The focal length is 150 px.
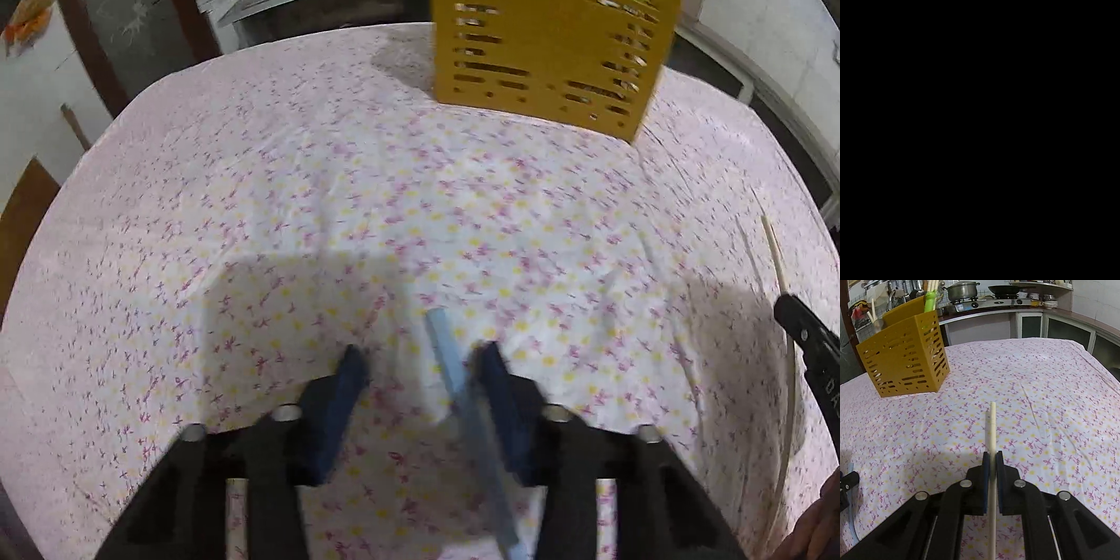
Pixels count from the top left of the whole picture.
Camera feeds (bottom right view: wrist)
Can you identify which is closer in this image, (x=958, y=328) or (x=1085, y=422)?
(x=1085, y=422)

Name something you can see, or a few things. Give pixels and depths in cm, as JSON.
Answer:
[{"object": "chopstick", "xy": [992, 428], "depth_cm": 15.2}]

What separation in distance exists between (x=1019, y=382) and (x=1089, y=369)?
0.166 meters

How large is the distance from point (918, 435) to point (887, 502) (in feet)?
0.309

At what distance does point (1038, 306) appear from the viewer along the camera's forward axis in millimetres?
1024

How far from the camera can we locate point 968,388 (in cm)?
22.0

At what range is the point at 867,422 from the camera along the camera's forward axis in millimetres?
213

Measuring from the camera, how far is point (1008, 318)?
984 mm

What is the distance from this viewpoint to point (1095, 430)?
13.5cm

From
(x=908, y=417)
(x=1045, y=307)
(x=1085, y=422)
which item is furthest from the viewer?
(x=1045, y=307)

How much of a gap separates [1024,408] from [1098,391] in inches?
5.63

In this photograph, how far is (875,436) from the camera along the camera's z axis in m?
0.187

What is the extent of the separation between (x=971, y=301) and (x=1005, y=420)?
110.6 cm

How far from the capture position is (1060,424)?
15.1 cm

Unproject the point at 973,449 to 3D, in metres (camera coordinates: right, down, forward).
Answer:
(-0.007, 0.031, 0.150)

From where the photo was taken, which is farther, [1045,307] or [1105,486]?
[1045,307]

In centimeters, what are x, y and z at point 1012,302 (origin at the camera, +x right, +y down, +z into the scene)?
(24.6, -97.4, 89.3)

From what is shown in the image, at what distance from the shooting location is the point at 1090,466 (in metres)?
0.111
